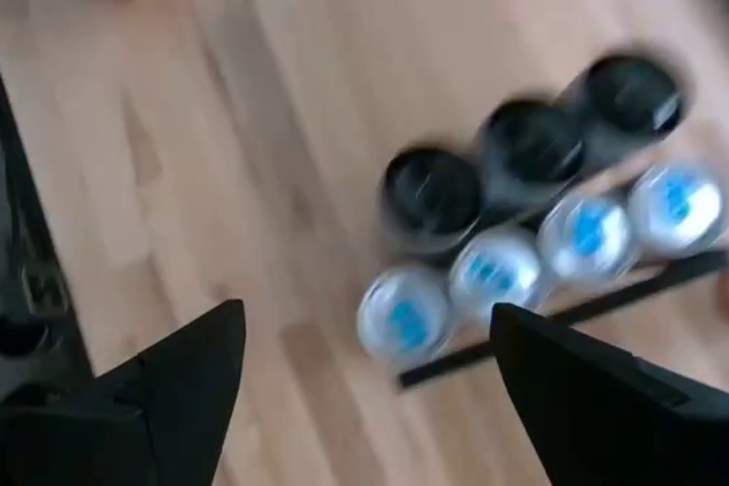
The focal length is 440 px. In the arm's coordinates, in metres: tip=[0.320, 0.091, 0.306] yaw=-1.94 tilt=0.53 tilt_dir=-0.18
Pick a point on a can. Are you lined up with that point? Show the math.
Can: at (678, 204)
Where the gripper would land: (383, 315)
Offset right in the picture ≈ 0.163 m
Offset up in the picture ≈ 0.060 m
Picture right, in the arm's axes = (cos(yaw), sin(yaw)) = (cos(-1.94), sin(-1.94)) = (-0.361, -0.933)
Picture up, in the arm's axes = (-sin(yaw), cos(yaw)) = (0.933, -0.361)
Move = offset right × picture right + offset up × picture up = 0.163 × (-0.361, -0.933) + 0.060 × (0.933, -0.361) = (-0.003, -0.174) m
New position = tip + move = (0.320, 0.091) + (-0.003, -0.174) = (0.317, -0.083) m
Length of the move = √((-0.003)² + (-0.174)²) = 0.174 m
Lined up (within 0.02 m)? 0.174 ≥ 0.02, so no
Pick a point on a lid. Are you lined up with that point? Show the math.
Lid: at (636, 95)
Where the gripper would land: (383, 315)
Offset right in the picture ≈ 0.136 m
Offset up in the picture ≈ 0.115 m
Picture right, in the arm's axes = (cos(yaw), sin(yaw)) = (cos(-1.94), sin(-1.94)) = (-0.361, -0.933)
Picture up, in the arm's axes = (-sin(yaw), cos(yaw)) = (0.933, -0.361)
Move = offset right × picture right + offset up × picture up = 0.136 × (-0.361, -0.933) + 0.115 × (0.933, -0.361) = (0.058, -0.168) m
New position = tip + move = (0.320, 0.091) + (0.058, -0.168) = (0.378, -0.077) m
Length of the move = √(0.058² + (-0.168)²) = 0.178 m
Lined up (within 0.02 m)? 0.178 ≥ 0.02, so no
